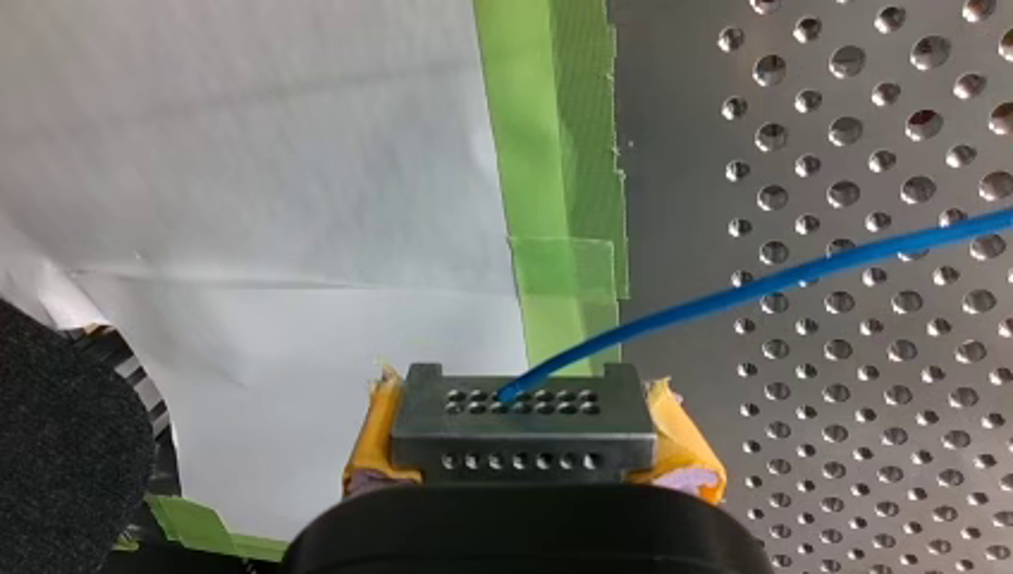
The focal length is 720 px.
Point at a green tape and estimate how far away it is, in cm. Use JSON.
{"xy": [545, 39], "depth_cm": 22.0}
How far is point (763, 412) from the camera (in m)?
0.280
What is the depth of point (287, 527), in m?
0.456
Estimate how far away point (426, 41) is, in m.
0.234
